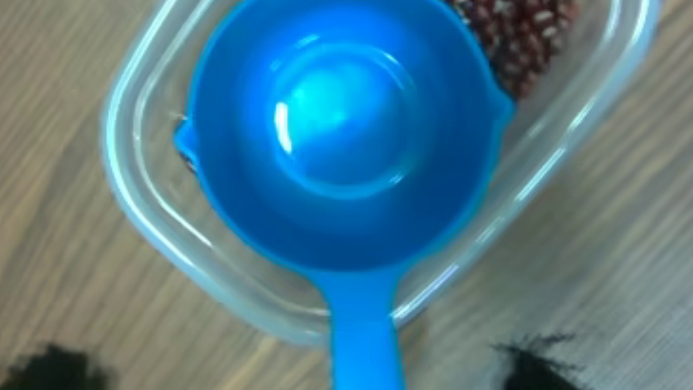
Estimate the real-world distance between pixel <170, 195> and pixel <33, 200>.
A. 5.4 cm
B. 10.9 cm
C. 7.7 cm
B
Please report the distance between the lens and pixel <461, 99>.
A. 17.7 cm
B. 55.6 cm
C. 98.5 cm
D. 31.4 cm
A
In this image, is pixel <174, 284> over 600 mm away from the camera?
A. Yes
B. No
B
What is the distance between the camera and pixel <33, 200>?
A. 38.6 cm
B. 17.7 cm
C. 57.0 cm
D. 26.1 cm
D
